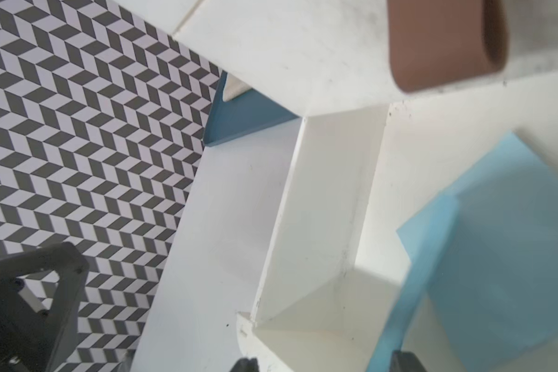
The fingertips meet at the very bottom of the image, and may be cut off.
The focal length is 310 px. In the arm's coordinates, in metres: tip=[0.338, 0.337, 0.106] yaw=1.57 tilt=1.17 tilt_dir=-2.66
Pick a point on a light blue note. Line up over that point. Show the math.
Light blue note: pixel (538, 266)
Going straight down, the gripper lands at: (444, 368)
Offset right in the picture ≈ 0.049 m
Offset up in the picture ≈ 0.036 m
Picture right, in the arm's axes = (cos(yaw), sin(yaw)) = (cos(1.57), sin(1.57)) = (0.001, 1.000)
Picture up, in the arm's axes = (-sin(yaw), cos(yaw)) = (-1.000, 0.001)
Move = offset right × picture right + offset up × picture up = 0.049 × (0.001, 1.000) + 0.036 × (-1.000, 0.001) = (-0.036, 0.049) m
Target = tip + move = (0.338, 0.337) + (-0.036, 0.049) = (0.302, 0.386) m
Distance to move = √((-0.036)² + 0.049²) = 0.061 m
Lined up before the move (within 0.02 m)? 0.061 ≥ 0.02, so no
